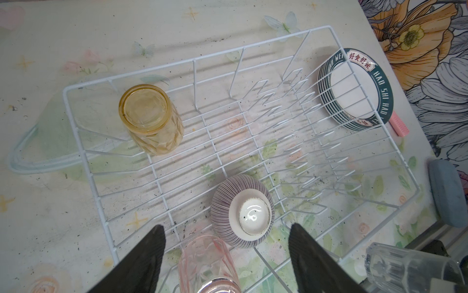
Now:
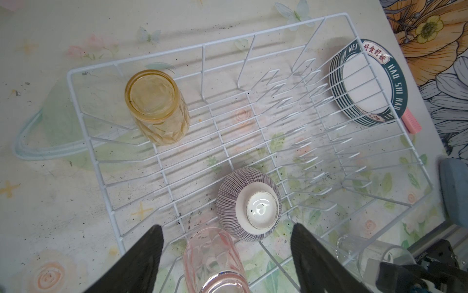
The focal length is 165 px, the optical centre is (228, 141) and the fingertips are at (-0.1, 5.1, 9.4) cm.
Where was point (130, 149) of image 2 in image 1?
[125, 160]
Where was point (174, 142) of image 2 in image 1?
[169, 152]
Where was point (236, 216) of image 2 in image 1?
[230, 223]
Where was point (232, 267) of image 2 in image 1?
[225, 274]
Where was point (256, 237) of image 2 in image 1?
[249, 243]
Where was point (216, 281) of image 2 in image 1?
[209, 288]
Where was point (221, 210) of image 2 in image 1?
[215, 218]
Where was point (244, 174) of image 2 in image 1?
[237, 181]
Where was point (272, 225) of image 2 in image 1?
[265, 231]
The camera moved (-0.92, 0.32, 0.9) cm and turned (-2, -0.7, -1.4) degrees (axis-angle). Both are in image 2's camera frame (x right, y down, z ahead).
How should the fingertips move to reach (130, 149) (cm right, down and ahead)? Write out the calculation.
In image 1: (125, 160)
Lens distortion: small
With the camera's turn undone = (125, 160) rotated by (2, 0.7, 1.4) degrees = (128, 152)
Disparity in y = 152 - 149 = 3 px, too small to triangulate
Depth ≈ 28.5 cm
Right of the camera = (x - centre x) × depth / focal length = (130 - 228) × 28.5 / 165 = -16.9 cm
Down from the camera = (y - centre y) × depth / focal length = (149 - 141) × 28.5 / 165 = 1.4 cm
From the fingertips = (right, down, depth) - fingertips = (-16.9, 1.4, 28.5) - (-0.1, 5.1, 9.4) = (-16.8, -3.7, 19.1) cm
If I closed now, would that point be between the fingertips? no
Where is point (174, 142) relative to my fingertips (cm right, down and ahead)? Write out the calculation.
In image 1: (169, 152)
Lens distortion: small
With the camera's turn undone = (169, 152) rotated by (2, 0.7, 1.4) degrees = (171, 145)
Disparity in x = 171 - 174 = -3 px, too small to triangulate
Depth ≈ 26.8 cm
Right of the camera = (x - centre x) × depth / focal length = (174 - 228) × 26.8 / 165 = -8.8 cm
Down from the camera = (y - centre y) × depth / focal length = (142 - 141) × 26.8 / 165 = 0.2 cm
From the fingertips = (right, down, depth) - fingertips = (-8.8, 0.2, 26.8) - (-0.1, 5.1, 9.4) = (-8.7, -4.9, 17.4) cm
If I closed now, would that point be between the fingertips? no
